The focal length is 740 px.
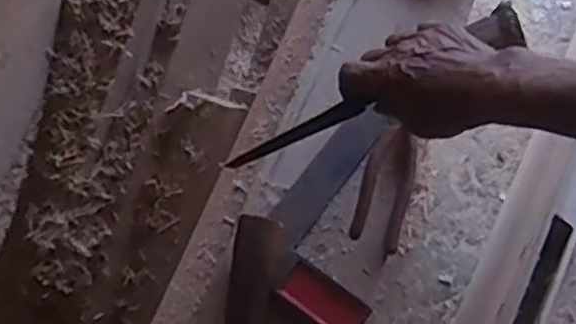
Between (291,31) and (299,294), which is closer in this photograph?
(299,294)

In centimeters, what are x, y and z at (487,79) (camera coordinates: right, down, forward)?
(13.7, -5.7, 49.6)

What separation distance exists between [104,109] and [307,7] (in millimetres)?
259

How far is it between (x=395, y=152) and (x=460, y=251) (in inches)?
28.98

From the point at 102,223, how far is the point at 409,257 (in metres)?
0.633

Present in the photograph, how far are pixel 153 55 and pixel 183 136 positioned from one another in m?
0.103

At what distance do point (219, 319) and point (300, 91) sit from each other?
0.225 meters

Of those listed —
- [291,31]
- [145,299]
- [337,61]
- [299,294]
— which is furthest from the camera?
[145,299]

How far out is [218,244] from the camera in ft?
2.455

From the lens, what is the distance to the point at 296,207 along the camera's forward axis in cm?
67.9

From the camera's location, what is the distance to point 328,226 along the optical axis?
676mm

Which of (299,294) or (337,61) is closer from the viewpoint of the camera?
(299,294)

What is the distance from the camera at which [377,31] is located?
725mm

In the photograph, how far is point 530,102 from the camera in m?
0.473

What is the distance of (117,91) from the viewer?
2.833ft

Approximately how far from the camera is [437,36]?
55.5 cm

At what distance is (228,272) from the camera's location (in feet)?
2.103

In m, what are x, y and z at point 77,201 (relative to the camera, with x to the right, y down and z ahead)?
(-0.240, 0.043, 0.888)

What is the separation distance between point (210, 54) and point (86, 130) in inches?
6.65

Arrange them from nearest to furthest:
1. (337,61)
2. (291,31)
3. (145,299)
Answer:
(337,61)
(291,31)
(145,299)

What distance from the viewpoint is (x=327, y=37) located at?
733 mm

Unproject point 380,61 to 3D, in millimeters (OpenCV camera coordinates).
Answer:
(72, -78, 562)

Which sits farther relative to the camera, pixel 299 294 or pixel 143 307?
pixel 143 307
